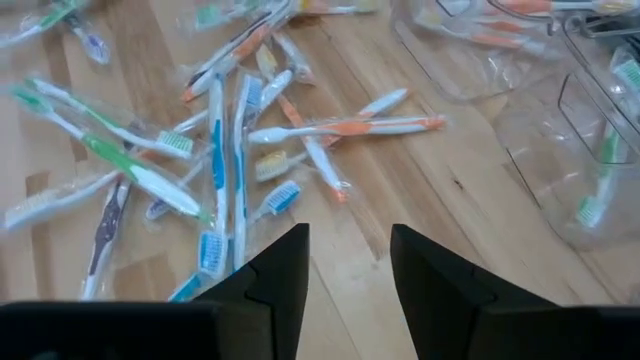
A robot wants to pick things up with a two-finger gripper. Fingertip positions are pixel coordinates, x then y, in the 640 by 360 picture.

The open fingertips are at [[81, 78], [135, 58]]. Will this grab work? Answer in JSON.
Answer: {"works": false, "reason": "misses"}

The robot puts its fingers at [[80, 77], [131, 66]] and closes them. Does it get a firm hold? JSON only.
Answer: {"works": false, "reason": "misses"}

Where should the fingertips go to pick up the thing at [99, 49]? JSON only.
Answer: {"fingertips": [[82, 58], [117, 47]]}

